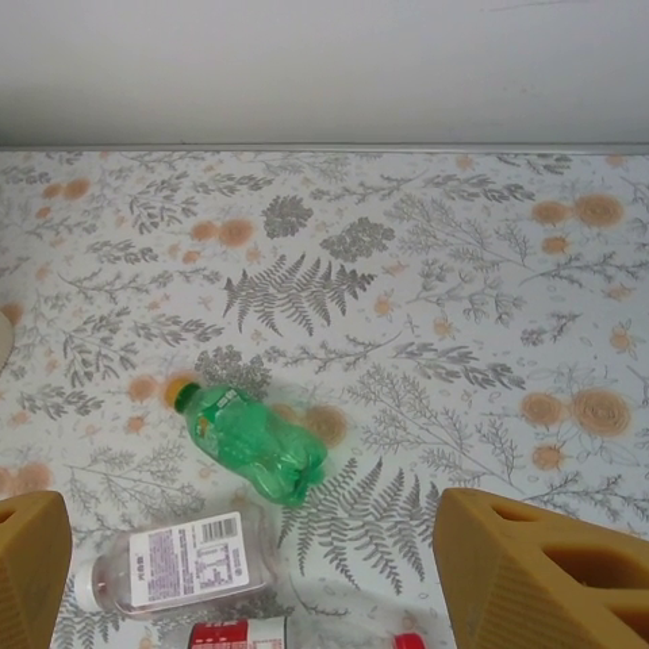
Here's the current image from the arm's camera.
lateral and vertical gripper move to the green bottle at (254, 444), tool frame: 0.4 cm to the right, then 19.8 cm down
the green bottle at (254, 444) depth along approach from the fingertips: 26.5 cm
